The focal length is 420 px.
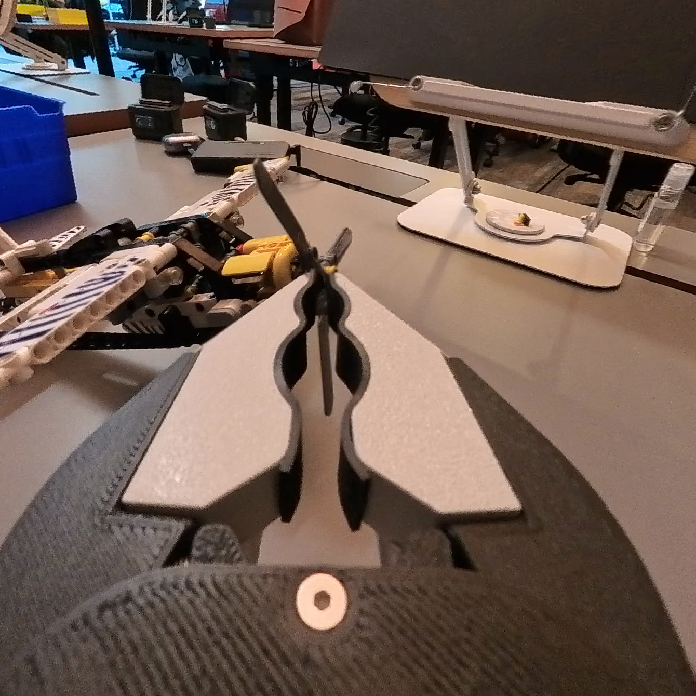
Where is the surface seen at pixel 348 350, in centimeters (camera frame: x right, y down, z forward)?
(0.0, 0.0, 10.2)

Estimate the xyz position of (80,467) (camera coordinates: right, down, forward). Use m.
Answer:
(-0.045, 0.019, 0.069)

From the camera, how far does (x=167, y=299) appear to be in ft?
0.646

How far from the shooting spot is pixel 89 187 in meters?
0.478

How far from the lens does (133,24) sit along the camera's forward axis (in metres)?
2.145

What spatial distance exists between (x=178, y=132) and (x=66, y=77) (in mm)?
565

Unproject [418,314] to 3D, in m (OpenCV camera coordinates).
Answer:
(0.053, -0.029, 0.331)

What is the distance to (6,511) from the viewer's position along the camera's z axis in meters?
0.186

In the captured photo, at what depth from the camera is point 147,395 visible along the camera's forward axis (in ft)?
0.272

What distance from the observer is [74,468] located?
6.9 cm

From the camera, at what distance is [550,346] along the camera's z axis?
12.38 inches

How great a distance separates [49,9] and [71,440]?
15.281ft

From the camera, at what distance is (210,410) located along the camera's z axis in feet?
0.264

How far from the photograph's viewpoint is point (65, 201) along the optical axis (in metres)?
0.431

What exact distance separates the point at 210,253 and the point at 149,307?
0.041m

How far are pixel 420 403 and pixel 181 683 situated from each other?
55mm
